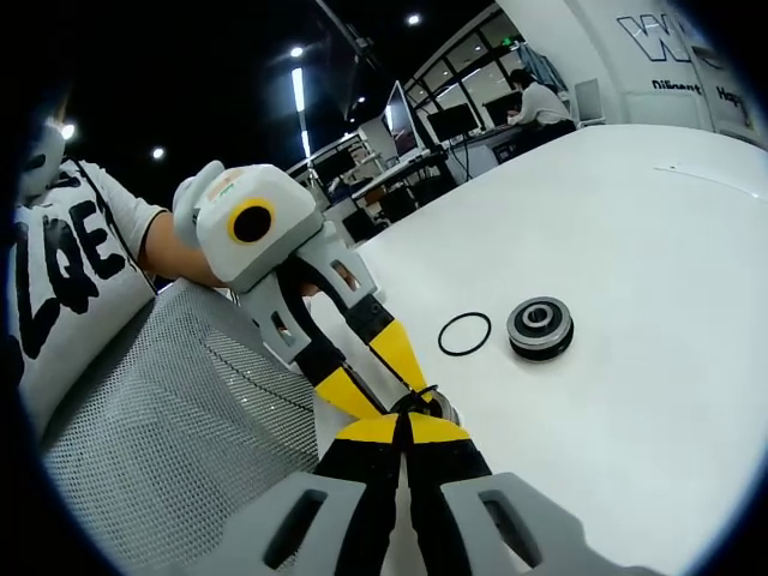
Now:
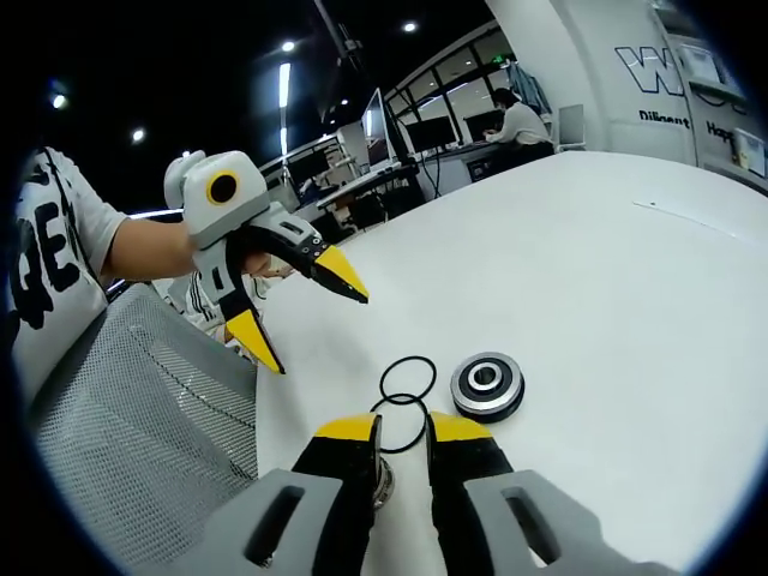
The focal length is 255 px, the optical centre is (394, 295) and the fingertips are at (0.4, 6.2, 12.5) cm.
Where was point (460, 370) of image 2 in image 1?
[513, 314]
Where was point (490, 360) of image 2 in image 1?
[540, 303]
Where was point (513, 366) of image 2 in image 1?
[561, 307]
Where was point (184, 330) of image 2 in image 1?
[235, 318]
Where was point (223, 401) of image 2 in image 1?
[277, 381]
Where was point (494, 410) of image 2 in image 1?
[547, 345]
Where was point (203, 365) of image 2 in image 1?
[254, 348]
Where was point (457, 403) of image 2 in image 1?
[514, 342]
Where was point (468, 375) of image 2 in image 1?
[522, 316]
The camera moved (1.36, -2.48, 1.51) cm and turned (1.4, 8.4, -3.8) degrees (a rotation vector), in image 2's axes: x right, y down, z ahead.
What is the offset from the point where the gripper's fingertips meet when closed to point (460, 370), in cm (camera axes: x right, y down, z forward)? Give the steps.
Match in image 1: (513, 314)
Lens distortion: small
With the camera's turn undone = (513, 314) rotated by (-1.4, -8.4, 3.8) degrees = (469, 325)
Parallax in y = 325 - 370 = -45 px
Pixels from centre = 325 - 295 = 30 px
Depth = (focal length * move down - pixels from centre * move ahead) / parallax = (255 * (-2.48) - 30 * 1.51) / (-45) = (-632.4 - 45.3) / (-45) = -677.7 / (-45) = 15.1 cm
Right of the camera ≈ 4.1 cm
Down from the camera ≈ 4.6 cm
Offset = (right, down, depth) - fingertips = (4.1, 4.6, 15.1) - (0.4, 6.2, 12.5) = (3.7, -1.6, 2.6) cm
Between the fingers? no
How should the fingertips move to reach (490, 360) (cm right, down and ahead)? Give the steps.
Match in image 1: (540, 303)
Lens distortion: significant, but it mostly cancels in the depth
With the camera's turn undone = (540, 303) rotated by (-1.4, -8.4, 3.8) degrees = (493, 316)
Parallax in y = 316 - 360 = -44 px
Pixels from centre = 316 - 295 = 21 px
Depth = (focal length * move down - pixels from centre * move ahead) / parallax = (255 * (-2.48) - 21 * 1.51) / (-44) = (-632.4 - 31.71) / (-44) = -664.11 / (-44) = 15.1 cm
Right of the camera ≈ 6.1 cm
Down from the camera ≈ 4.1 cm
Offset = (right, down, depth) - fingertips = (6.1, 4.1, 15.1) - (0.4, 6.2, 12.5) = (5.7, -2.1, 2.6) cm
Between the fingers? no
